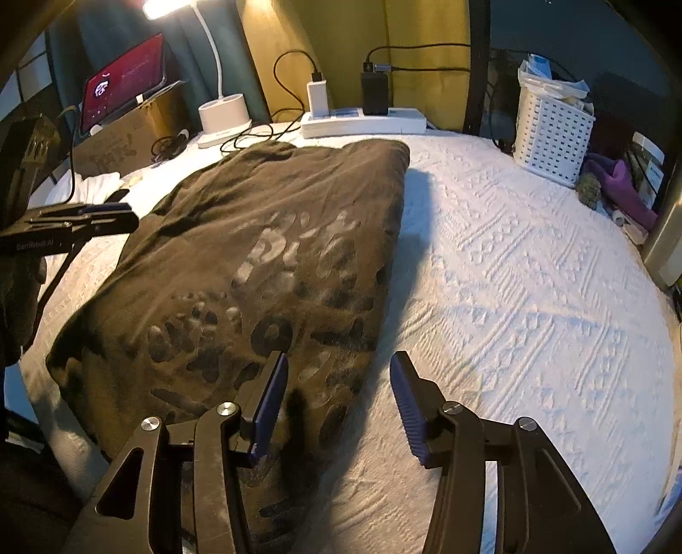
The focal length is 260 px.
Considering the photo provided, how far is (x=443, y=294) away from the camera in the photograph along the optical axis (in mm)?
159

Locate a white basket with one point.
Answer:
[552, 137]

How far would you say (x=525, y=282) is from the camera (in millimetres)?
157

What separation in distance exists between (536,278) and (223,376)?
0.717 ft

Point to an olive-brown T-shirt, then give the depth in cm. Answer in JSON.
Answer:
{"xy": [264, 256], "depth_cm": 16.1}

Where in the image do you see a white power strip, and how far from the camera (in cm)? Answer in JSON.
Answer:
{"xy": [362, 122], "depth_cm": 31.6}

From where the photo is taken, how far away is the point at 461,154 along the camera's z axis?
27.8 cm

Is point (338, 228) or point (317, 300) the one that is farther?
point (338, 228)

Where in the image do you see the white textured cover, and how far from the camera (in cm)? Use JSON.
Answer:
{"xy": [512, 298], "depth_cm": 15.0}

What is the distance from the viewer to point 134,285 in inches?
6.12

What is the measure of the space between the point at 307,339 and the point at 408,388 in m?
0.06

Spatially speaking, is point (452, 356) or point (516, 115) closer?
point (452, 356)

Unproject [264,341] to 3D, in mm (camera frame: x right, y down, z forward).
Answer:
(-40, 26, 134)

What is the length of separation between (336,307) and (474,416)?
0.09 m

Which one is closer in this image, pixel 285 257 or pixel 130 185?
pixel 285 257

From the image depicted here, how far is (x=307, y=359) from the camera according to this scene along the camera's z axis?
128 millimetres

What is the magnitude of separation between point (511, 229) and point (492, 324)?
0.343 feet

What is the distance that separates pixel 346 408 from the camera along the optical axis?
117 millimetres

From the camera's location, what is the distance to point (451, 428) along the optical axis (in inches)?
2.66

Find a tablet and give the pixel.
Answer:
[124, 85]

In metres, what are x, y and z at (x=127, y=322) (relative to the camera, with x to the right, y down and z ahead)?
(-0.144, 0.021, 0.136)

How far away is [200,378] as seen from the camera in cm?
12.3
